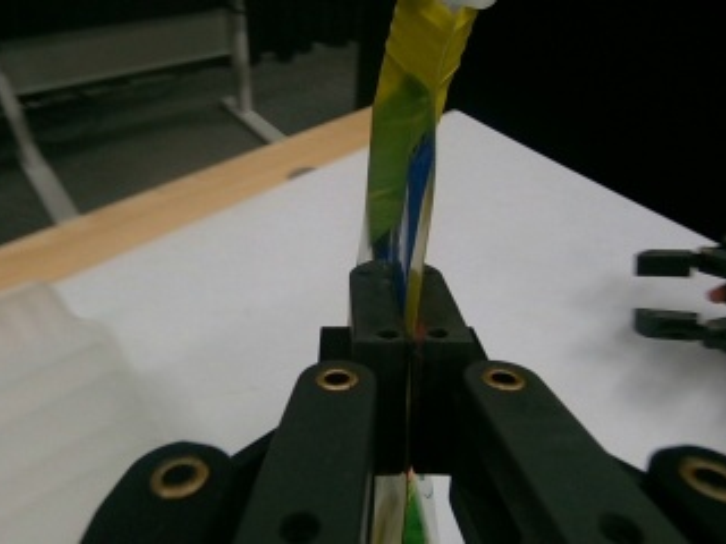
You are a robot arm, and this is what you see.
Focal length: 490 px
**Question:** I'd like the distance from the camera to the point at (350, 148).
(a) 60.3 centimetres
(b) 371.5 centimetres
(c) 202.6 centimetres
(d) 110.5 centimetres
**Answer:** a

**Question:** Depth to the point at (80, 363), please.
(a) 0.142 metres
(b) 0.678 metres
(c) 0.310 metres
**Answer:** c

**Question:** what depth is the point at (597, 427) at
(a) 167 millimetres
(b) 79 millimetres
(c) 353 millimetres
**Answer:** c

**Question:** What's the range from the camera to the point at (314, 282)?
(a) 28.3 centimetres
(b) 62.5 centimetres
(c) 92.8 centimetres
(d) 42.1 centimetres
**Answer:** d

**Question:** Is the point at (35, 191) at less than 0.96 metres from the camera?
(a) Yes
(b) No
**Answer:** b

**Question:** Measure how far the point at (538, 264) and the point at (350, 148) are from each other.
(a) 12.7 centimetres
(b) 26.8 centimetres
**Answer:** b

